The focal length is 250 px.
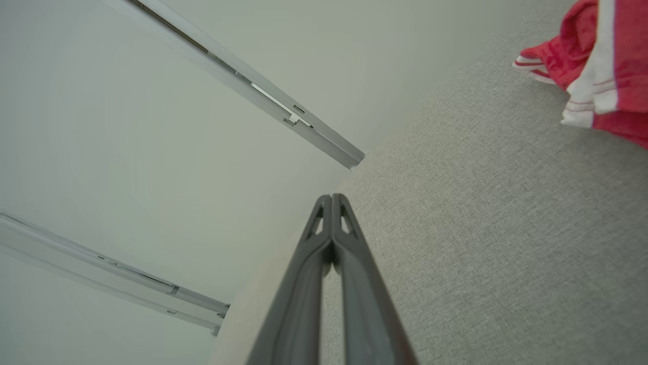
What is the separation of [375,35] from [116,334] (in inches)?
60.36

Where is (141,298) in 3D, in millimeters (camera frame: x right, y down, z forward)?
(-804, 513, 1077)

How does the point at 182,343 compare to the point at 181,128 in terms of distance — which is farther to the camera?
the point at 182,343

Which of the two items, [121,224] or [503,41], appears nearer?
[503,41]

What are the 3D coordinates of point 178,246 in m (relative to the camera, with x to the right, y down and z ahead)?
(-0.608, 0.268, 1.042)

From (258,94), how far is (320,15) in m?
0.257

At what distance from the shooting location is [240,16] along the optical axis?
23.35 inches

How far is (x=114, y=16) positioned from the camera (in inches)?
23.42

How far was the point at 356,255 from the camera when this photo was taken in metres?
0.074

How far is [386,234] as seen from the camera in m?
0.282

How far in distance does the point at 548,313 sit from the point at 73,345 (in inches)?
62.60

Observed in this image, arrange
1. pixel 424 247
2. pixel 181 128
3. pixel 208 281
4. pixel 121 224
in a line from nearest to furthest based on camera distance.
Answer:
pixel 424 247
pixel 181 128
pixel 121 224
pixel 208 281

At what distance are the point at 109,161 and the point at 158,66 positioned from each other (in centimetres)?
40.7

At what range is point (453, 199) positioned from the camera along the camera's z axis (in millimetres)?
232

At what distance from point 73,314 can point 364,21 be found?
154.9cm

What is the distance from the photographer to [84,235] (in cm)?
103.0

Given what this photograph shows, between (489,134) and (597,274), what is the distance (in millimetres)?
146

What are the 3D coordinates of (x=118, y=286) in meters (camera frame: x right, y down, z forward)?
(-0.896, 0.452, 1.059)

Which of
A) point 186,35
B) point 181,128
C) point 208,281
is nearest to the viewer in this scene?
point 186,35

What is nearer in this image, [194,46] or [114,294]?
[194,46]

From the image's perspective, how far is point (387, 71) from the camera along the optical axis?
64.9 cm

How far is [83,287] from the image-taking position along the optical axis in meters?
1.010

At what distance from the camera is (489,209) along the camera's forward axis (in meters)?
0.199
